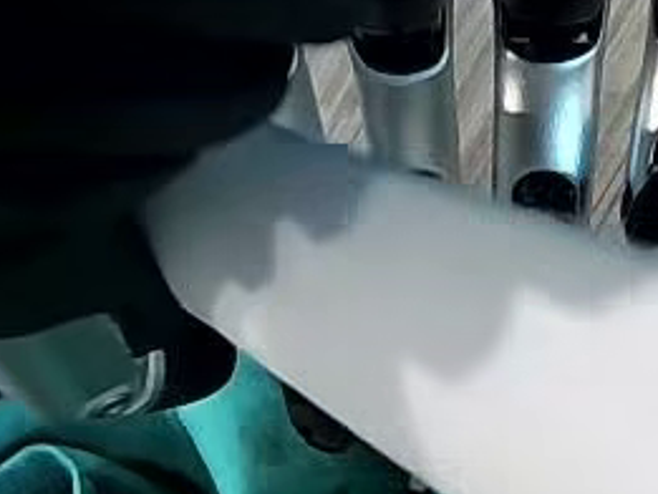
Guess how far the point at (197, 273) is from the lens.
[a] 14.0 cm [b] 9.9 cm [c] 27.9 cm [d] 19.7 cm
b

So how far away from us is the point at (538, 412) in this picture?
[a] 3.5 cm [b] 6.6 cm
b

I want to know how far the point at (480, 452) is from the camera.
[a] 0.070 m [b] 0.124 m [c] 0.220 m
a

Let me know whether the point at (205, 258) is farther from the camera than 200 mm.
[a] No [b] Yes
a

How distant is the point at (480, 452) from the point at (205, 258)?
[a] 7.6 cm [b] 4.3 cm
b

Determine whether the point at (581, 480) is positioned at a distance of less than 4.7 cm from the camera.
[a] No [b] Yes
a

